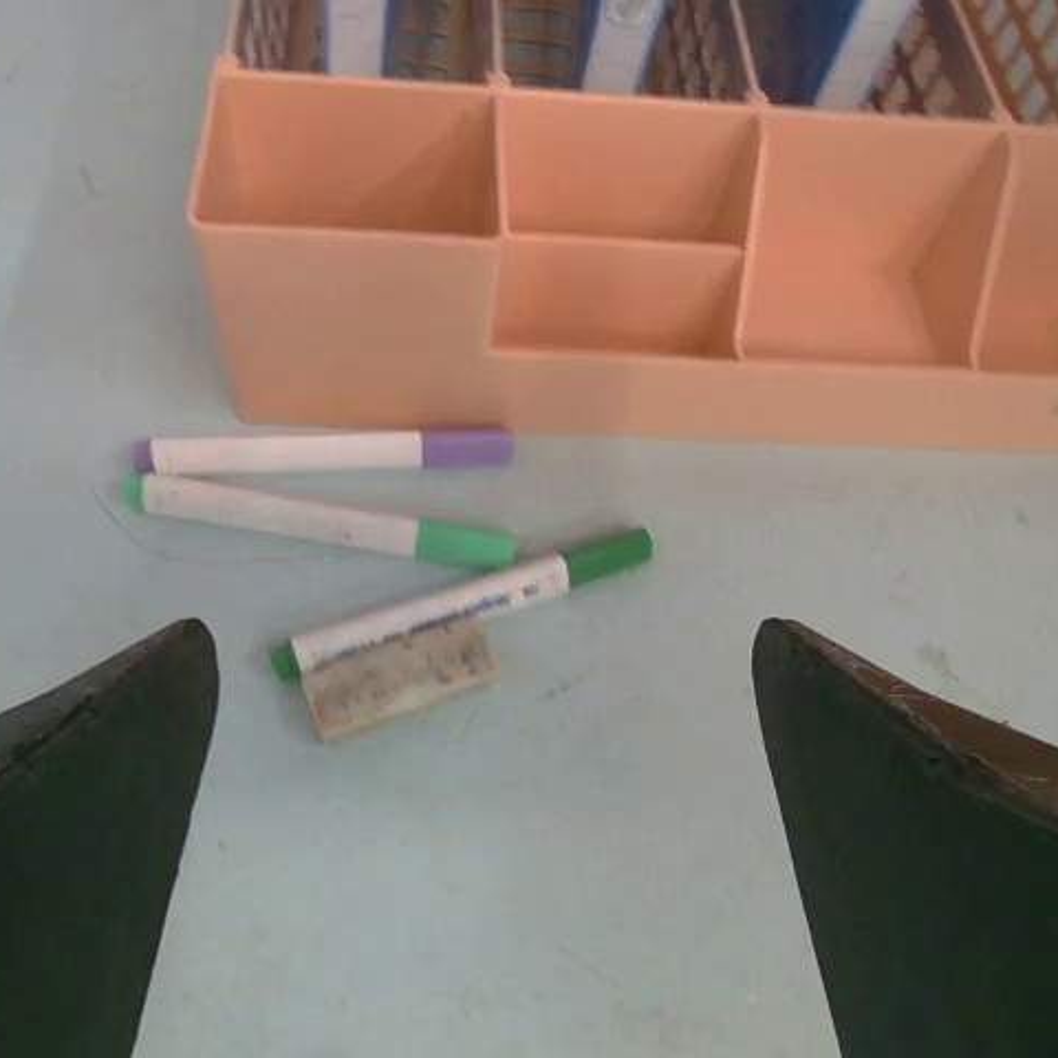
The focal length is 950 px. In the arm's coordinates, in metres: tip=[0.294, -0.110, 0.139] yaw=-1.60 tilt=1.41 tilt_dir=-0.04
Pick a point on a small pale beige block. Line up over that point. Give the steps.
Small pale beige block: at (369, 688)
Where the gripper would land: (435, 834)
Error right in the picture ≈ -0.020 m
Error up in the picture ≈ 0.037 m
Picture right, in the arm's axes = (cos(yaw), sin(yaw)) = (cos(-1.60), sin(-1.60)) = (-0.029, -1.000)
Picture up, in the arm's axes = (-sin(yaw), cos(yaw)) = (1.000, -0.029)
Move = error right × picture right + error up × picture up = -0.020 × (-0.029, -1.000) + 0.037 × (1.000, -0.029) = (0.038, 0.019) m
Target = tip + move = (0.294, -0.110) + (0.038, 0.019) = (0.332, -0.091) m
Length of the move = √(0.038² + 0.019²) = 0.042 m
Lined up before moving (within 0.02 m)? 0.042 ≥ 0.02, so no
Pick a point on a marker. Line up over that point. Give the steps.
Marker: at (549, 574)
Where the gripper would land: (435, 834)
Error right in the picture ≈ 0.033 m
Error up in the picture ≈ 0.077 m
Picture right, in the arm's axes = (cos(yaw), sin(yaw)) = (cos(-1.60), sin(-1.60)) = (-0.029, -1.000)
Picture up, in the arm's axes = (-sin(yaw), cos(yaw)) = (1.000, -0.029)
Move = error right × picture right + error up × picture up = 0.033 × (-0.029, -1.000) + 0.077 × (1.000, -0.029) = (0.076, -0.035) m
Target = tip + move = (0.294, -0.110) + (0.076, -0.035) = (0.370, -0.145) m
Length of the move = √(0.076² + (-0.035)²) = 0.084 m
Lined up before moving (within 0.02 m)? 0.084 ≥ 0.02, so no
